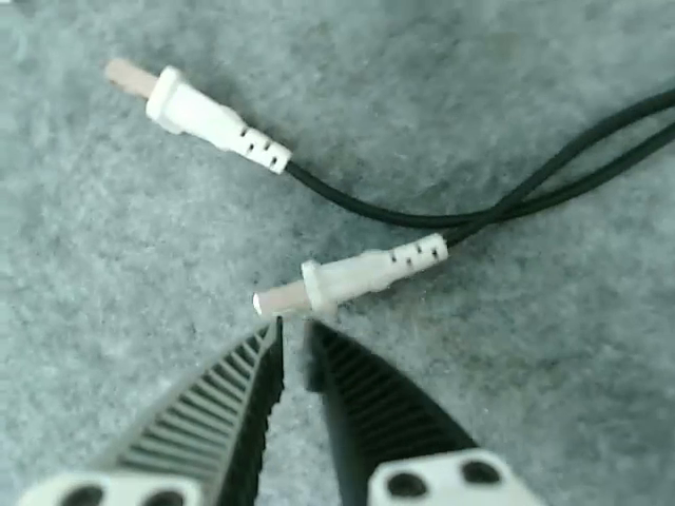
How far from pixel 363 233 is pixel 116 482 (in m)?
0.080

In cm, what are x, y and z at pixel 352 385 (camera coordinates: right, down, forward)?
(0.5, 2.7, 9.6)

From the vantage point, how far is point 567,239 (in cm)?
12.1

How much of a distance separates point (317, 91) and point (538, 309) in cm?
8.0

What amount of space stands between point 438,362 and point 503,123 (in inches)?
2.54

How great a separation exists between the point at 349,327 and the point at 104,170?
0.262 ft

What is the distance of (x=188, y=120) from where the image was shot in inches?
4.56

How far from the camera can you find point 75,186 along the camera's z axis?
134mm

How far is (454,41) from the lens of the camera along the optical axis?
115mm

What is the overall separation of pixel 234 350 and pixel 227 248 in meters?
0.036

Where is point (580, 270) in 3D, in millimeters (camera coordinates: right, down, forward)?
(64, 5, 123)

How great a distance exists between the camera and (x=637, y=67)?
111mm

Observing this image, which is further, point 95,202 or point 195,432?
point 95,202

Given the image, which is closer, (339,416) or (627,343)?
(339,416)

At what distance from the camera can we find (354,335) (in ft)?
0.436

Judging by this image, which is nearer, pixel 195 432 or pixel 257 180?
pixel 195 432

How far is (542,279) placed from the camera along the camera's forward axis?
124 millimetres

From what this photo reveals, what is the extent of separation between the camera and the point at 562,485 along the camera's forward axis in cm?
13.8

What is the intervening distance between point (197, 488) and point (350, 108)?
0.091m

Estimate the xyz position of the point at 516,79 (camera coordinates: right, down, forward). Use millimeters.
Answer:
(45, -40, 115)

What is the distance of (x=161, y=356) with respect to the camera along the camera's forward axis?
0.142m
